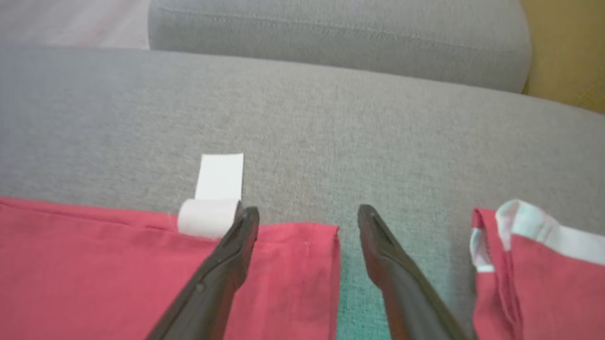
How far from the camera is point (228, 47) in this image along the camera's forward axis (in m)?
0.338

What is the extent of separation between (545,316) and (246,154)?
15.5 centimetres

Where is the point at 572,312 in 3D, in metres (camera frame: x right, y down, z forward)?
(0.099, 0.052, 0.080)

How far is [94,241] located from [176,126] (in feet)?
0.278

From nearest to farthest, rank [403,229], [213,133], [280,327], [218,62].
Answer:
[280,327] → [403,229] → [213,133] → [218,62]

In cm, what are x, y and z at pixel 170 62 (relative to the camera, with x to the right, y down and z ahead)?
(-11.7, -9.5, 22.7)

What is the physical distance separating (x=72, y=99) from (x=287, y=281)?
0.210 meters

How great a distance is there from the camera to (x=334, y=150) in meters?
0.161

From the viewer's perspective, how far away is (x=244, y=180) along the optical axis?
14.5 cm

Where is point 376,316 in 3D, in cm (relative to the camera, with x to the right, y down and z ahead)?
(3.4, 6.7, 10.7)

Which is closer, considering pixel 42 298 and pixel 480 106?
pixel 42 298

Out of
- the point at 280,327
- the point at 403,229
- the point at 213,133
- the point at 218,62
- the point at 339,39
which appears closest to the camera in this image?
the point at 280,327

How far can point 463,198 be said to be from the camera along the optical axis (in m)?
0.144

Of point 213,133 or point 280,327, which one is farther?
point 213,133

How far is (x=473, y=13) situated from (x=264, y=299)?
1.304ft

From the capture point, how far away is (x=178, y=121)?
0.172 m

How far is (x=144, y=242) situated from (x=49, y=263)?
0.046 meters

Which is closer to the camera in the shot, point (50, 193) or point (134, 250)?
point (134, 250)

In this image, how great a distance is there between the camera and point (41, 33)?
0.893 metres

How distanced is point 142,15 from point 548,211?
1.224 m

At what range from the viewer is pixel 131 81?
0.659 feet

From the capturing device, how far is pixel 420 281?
68mm

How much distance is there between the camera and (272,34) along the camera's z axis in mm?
325
